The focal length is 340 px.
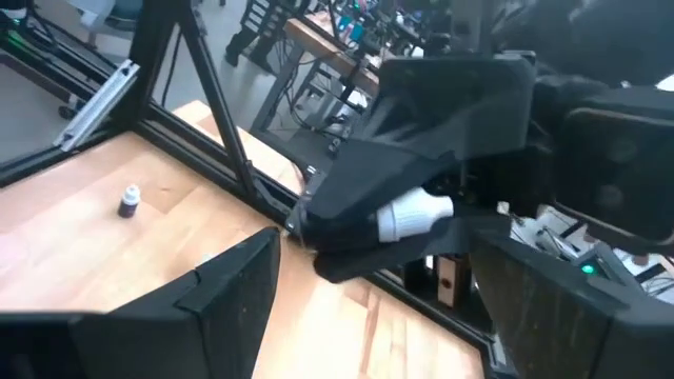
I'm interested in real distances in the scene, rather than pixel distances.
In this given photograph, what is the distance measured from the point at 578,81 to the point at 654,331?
0.387 ft

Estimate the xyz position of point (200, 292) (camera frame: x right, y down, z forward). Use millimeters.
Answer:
(-26, 20, 65)

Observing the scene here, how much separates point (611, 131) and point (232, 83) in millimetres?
2751

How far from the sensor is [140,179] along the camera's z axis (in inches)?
19.14

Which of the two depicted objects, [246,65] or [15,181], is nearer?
[15,181]

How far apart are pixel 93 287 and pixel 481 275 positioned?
1.317 feet

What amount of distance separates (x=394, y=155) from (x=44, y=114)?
78.07 inches

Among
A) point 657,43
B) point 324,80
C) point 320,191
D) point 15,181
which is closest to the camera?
point 320,191

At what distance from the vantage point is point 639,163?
0.117m

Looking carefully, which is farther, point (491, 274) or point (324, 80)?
point (324, 80)

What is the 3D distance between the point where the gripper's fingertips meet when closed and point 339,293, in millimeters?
456

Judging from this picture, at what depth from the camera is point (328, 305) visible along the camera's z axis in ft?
1.671

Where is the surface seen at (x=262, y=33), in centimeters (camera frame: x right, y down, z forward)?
(-38.0, -80.5, 175.5)

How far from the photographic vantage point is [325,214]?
10.0cm

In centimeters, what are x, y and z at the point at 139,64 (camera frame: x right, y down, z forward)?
(-28.2, -17.8, 48.5)

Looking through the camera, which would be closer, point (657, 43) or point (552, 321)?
point (552, 321)

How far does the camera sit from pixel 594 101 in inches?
4.83

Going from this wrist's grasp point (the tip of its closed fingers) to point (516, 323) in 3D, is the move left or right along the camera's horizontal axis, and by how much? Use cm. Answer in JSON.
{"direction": "right", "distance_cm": 2.8}

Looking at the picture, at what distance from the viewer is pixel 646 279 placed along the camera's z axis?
280.9 centimetres

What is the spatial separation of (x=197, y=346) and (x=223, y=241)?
0.454m

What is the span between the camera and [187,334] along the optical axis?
0.055 metres

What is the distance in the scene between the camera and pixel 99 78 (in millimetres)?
561

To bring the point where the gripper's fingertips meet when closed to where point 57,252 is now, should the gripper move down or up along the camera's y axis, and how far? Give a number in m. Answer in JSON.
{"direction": "down", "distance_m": 0.048}

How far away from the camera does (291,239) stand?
56.6 cm

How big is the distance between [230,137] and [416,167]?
457mm

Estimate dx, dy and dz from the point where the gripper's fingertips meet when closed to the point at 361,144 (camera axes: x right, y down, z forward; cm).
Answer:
(-0.2, -3.3, 0.5)

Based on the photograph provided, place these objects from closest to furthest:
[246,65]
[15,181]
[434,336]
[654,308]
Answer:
1. [654,308]
2. [15,181]
3. [434,336]
4. [246,65]
